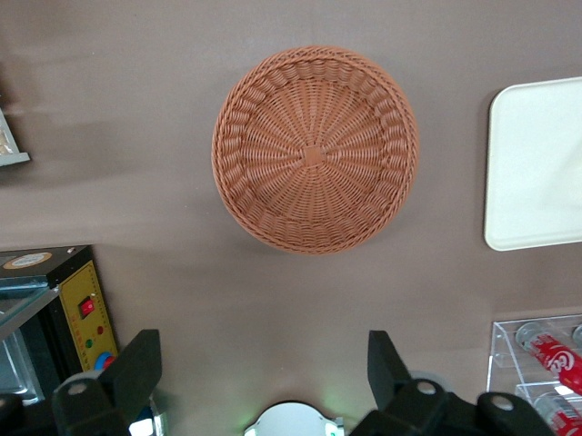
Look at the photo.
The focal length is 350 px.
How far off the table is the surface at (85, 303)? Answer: 6.1 cm.
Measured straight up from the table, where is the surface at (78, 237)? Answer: 0.0 cm.
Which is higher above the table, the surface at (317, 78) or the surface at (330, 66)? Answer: The surface at (330, 66).
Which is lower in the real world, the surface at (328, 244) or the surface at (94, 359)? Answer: The surface at (328, 244).
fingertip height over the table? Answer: 41.8 cm.
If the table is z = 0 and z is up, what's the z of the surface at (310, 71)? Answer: 3.2 cm.
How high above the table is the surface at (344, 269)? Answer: 0.0 cm.
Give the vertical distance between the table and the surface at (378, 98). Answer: 3.8 cm.
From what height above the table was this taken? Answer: 55.8 cm.
